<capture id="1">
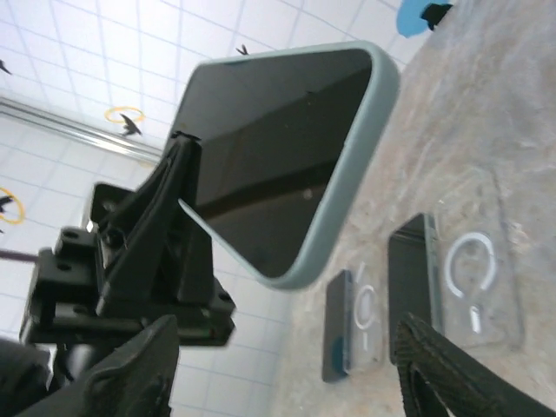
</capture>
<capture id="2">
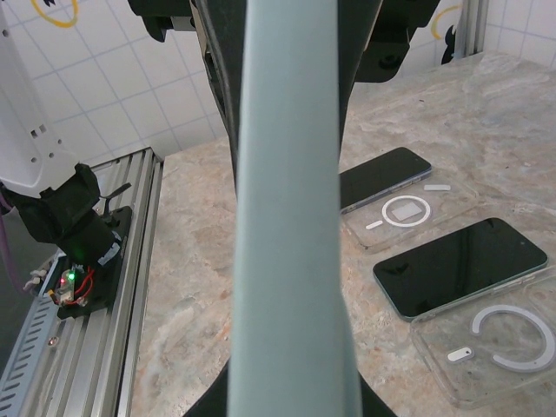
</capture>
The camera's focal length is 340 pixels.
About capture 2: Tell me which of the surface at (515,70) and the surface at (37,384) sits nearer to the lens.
surface at (37,384)
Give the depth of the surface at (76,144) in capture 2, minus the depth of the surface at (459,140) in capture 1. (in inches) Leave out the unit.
13.5
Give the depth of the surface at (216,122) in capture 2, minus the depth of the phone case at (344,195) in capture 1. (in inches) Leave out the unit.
25.3
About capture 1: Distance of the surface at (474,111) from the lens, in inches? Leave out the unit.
13.3
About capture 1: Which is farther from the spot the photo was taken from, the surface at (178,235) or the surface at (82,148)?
surface at (82,148)
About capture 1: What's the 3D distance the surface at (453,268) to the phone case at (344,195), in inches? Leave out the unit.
10.1
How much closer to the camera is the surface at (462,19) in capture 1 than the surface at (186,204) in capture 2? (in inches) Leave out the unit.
4.6
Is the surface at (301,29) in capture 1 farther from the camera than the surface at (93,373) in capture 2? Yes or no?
Yes.
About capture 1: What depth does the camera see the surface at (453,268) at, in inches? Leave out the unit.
11.7
